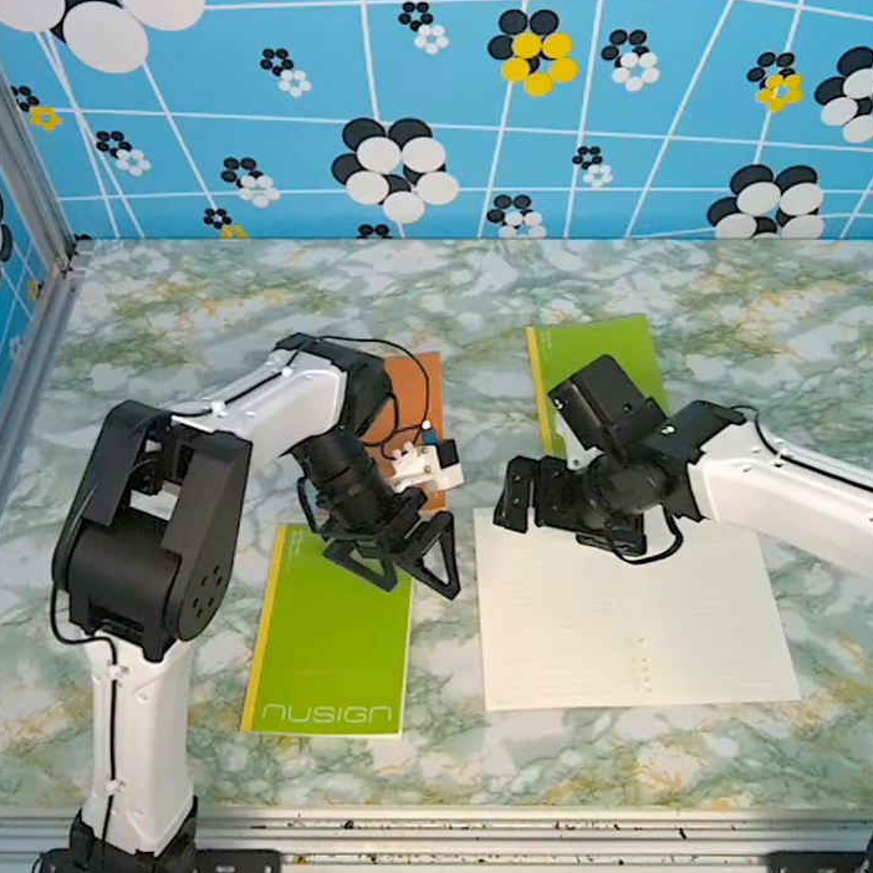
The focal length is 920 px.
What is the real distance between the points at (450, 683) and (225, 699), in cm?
21.3
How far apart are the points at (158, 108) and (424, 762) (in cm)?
78.6
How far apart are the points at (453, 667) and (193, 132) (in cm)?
70.1
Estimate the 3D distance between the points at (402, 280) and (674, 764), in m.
0.644
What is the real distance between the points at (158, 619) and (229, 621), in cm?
39.4
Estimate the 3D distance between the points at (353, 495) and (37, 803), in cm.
38.9
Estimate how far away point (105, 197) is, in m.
1.213
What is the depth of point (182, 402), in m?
1.075
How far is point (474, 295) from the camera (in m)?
1.181
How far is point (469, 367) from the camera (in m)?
1.108
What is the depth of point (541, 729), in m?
0.842
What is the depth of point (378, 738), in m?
0.828
